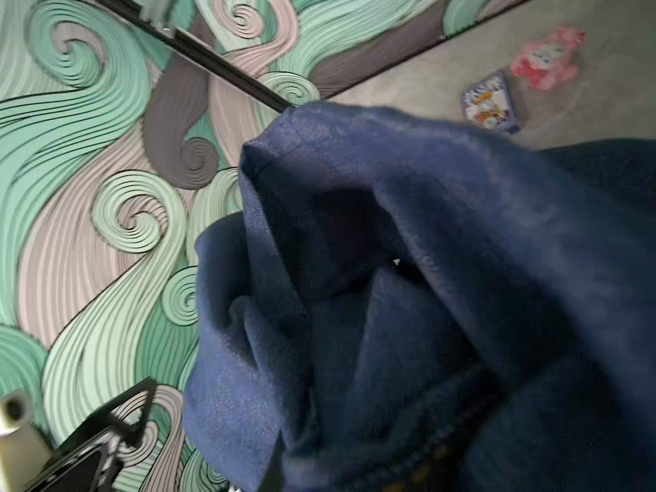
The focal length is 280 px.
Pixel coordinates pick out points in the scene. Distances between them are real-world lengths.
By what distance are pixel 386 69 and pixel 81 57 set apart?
59.0 centimetres

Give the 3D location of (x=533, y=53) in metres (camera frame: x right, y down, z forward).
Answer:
(0.257, -0.228, 0.356)

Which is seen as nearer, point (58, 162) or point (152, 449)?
point (58, 162)

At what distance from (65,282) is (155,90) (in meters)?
0.406

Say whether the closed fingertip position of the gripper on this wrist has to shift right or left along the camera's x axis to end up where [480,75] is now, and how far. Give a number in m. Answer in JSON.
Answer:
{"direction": "right", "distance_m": 0.243}

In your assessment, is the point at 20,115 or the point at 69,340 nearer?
the point at 20,115

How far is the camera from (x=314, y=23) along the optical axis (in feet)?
1.775

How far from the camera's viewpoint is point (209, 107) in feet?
2.187

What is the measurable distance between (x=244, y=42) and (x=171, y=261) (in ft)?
1.636

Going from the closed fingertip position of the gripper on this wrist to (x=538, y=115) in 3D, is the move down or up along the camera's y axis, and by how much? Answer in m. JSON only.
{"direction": "up", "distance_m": 0.212}

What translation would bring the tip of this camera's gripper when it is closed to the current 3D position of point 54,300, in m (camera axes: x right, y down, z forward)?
(-0.491, 0.043, 0.383)

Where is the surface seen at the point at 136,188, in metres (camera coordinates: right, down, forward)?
(-0.406, -0.115, 0.565)

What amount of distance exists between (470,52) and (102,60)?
2.203 ft

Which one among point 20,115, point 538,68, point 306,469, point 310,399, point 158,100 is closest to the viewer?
point 306,469

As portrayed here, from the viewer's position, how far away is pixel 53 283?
476 millimetres

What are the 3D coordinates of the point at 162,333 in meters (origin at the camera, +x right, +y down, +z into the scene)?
(-0.379, 0.189, 0.618)

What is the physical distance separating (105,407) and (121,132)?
1.583 ft

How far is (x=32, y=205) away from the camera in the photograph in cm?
45.3

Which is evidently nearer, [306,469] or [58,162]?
[306,469]

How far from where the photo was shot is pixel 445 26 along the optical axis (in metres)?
0.499

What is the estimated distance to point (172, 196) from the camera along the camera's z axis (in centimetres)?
61.9

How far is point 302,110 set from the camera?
0.092 meters

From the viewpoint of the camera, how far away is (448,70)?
48.3cm

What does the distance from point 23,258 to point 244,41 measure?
22.96 inches

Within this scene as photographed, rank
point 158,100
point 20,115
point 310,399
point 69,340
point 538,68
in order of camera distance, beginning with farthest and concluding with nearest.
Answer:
point 158,100 → point 69,340 → point 20,115 → point 538,68 → point 310,399

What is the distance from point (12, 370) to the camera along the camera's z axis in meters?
0.443

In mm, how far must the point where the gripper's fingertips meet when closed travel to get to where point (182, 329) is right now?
670
